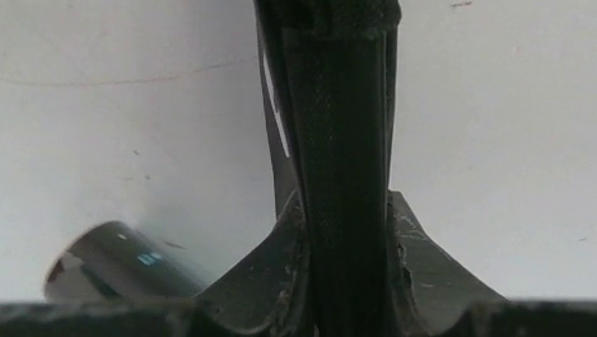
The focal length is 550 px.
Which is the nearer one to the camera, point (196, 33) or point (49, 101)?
point (196, 33)

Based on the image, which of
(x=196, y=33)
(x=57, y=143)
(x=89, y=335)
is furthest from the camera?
(x=57, y=143)

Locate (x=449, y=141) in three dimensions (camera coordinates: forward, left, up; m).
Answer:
(0.273, -0.078, 0.014)

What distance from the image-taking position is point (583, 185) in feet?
0.81

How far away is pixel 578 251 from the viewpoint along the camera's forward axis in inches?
10.00

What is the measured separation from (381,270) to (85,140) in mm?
346

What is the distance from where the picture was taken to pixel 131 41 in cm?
36.6

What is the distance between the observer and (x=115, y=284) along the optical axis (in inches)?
13.63

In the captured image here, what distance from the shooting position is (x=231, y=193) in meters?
0.35

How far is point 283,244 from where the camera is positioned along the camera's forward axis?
0.11m

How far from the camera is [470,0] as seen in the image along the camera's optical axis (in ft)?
0.82

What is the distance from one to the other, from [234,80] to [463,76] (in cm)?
13.9

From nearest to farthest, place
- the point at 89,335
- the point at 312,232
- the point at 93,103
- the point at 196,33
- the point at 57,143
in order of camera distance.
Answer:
the point at 89,335 < the point at 312,232 < the point at 196,33 < the point at 93,103 < the point at 57,143

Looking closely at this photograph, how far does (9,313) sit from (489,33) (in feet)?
0.82

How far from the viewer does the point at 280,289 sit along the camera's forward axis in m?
0.09

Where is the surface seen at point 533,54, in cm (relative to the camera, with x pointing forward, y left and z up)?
(24.2, -11.0, 5.3)

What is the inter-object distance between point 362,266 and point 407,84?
18.2cm

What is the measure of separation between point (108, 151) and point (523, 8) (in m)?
0.29

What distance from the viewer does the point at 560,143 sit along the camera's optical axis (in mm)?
246

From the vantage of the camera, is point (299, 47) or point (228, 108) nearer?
point (299, 47)

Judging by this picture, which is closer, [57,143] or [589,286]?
[589,286]

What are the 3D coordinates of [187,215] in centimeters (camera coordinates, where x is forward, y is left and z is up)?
(37.8, 7.3, -3.1)

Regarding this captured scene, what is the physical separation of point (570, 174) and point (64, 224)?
367 mm
